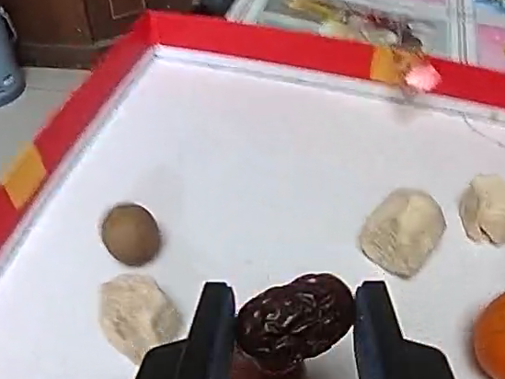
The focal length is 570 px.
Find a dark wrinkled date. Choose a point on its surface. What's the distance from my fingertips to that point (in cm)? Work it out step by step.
Where the fingertips would meet: pixel (288, 306), depth ≈ 13.1 cm
Dark wrinkled date: pixel (293, 322), depth ≈ 11.9 cm
Forward = object depth − fingertip depth = 11.9 − 13.1 = -1.2 cm
Right of the fingertips ≈ 0.1 cm
Down from the fingertips ≈ 0.1 cm
Straight-line distance = √(forward² + right² + down²) = √((-1.2)² + 0.1² + 0.1²) = 1.2 cm
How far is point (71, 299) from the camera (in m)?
0.20
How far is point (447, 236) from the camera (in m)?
0.23
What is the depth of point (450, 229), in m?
0.23
